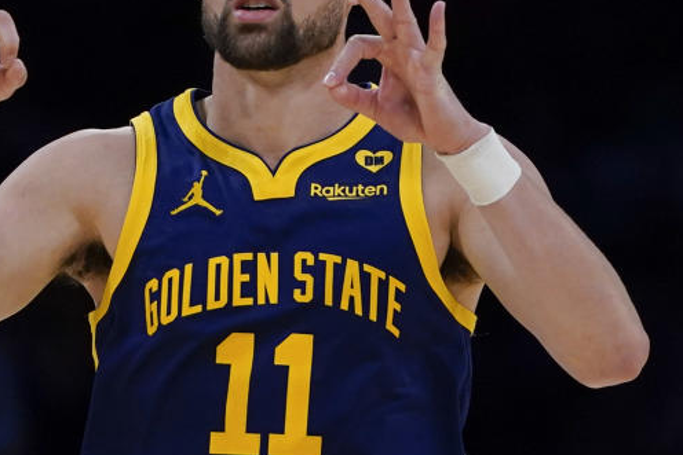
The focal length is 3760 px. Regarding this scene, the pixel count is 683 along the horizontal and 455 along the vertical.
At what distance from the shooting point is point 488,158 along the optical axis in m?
7.11

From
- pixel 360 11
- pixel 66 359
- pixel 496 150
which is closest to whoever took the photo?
pixel 496 150

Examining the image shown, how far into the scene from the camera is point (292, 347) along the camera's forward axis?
757 cm

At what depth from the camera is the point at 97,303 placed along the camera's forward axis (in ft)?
26.9

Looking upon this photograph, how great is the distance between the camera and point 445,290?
777 centimetres

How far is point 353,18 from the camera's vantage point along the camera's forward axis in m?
13.7

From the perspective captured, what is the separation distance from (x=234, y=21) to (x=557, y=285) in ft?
4.14

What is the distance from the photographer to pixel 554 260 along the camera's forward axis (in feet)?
23.2

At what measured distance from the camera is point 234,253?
25.4 feet

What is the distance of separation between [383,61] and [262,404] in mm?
848

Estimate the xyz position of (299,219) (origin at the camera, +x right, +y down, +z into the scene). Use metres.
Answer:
(-0.09, -0.02, 7.87)

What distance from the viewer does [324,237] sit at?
306 inches

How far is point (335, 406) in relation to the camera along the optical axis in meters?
7.46

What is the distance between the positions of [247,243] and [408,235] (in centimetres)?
33

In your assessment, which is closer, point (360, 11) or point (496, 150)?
point (496, 150)

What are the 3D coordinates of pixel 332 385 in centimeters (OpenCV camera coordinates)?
(-2, 32, 751)

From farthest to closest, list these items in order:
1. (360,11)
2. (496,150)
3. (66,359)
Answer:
(66,359), (360,11), (496,150)

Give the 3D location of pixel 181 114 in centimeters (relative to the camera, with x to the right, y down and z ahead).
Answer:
(-36, -26, 851)

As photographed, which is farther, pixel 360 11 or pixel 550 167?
pixel 550 167

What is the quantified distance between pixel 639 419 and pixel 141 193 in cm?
1067

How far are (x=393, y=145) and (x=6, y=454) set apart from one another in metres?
9.31

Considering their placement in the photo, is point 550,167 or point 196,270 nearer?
point 196,270

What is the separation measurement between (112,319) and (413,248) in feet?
2.18
